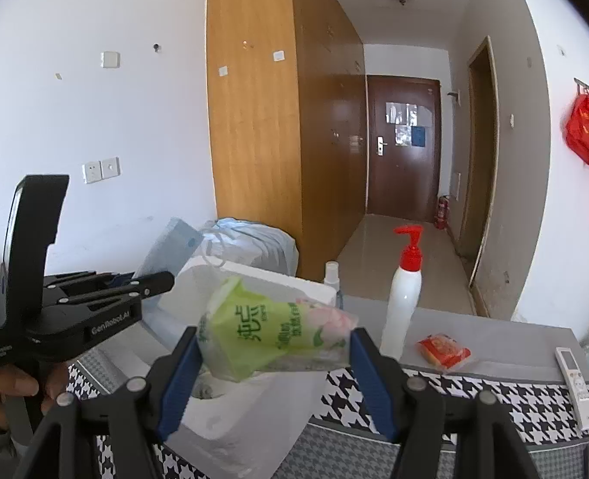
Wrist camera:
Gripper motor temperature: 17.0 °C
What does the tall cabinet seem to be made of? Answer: Wood or wood-look board
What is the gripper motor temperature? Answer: 17.0 °C
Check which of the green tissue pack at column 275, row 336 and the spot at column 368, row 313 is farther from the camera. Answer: The spot at column 368, row 313
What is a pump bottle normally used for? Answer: It is used to dispense liquid, such as soap or lotion, by pressing the top.
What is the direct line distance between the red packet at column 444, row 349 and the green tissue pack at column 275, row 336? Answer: 34.6 cm
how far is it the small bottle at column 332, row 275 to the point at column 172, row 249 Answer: 22.1 cm
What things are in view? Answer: A green packet in the gripper, a white box, a white bottle with a red pump, a smaller bottle, a red packet, a patterned cloth, a tall cabinet and a door.
